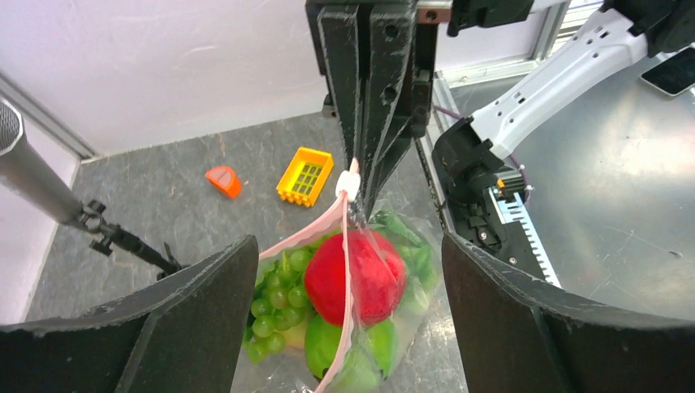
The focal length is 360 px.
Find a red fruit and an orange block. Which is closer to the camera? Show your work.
Red fruit: pixel (377, 272), depth ~ 23.6 cm
Orange block: pixel (220, 175), depth ~ 64.5 cm
Compare the depths: 23.6 < 64.5
Closer: red fruit
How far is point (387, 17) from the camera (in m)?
0.175
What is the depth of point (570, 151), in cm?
61.3
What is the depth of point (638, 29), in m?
0.373
